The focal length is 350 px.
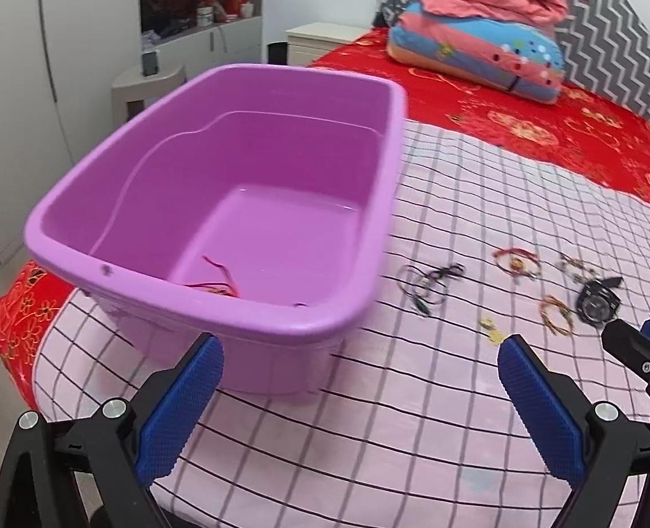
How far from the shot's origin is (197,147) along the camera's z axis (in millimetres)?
389

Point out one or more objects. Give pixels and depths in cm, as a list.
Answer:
- purple rectangular plastic tub [82, 195]: 22.9 cm
- red patterned bedspread [589, 126]: 92.4 cm
- pink checked cloth [418, 457]: 27.0 cm

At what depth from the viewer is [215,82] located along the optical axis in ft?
1.25

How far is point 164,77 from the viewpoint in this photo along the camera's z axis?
1038mm

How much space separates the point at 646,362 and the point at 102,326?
1.507 ft

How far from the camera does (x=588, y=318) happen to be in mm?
371

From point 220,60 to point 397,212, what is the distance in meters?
1.87

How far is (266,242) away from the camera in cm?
43.7

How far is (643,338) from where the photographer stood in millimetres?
113

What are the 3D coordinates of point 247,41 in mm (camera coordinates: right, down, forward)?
(-544, -1423, 1904)

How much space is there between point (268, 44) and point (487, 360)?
2.41m

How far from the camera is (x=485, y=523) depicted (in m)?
0.22

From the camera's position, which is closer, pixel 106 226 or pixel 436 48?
pixel 106 226

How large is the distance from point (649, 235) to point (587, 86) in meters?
1.25

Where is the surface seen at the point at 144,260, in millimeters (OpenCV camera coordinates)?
(-188, -1, 329)

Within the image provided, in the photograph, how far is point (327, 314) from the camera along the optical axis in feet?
0.50

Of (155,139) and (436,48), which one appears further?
(436,48)

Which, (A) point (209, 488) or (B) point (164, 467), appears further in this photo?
(A) point (209, 488)
